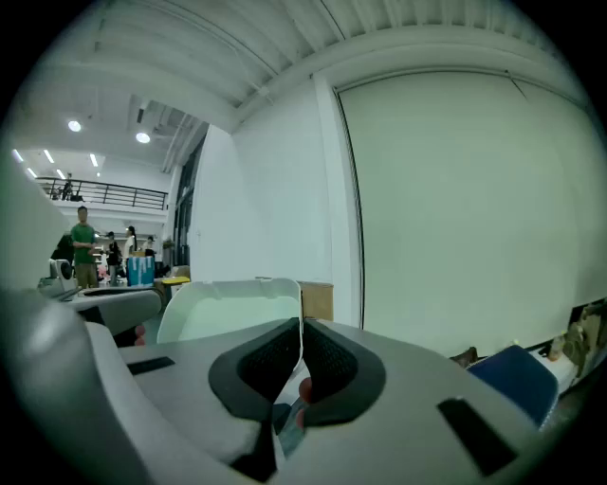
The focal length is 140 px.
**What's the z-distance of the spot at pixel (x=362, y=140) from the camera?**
0.864 metres

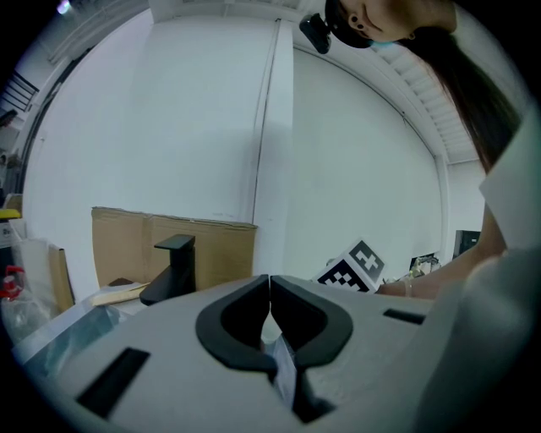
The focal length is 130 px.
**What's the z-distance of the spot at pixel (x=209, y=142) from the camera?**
0.352 metres

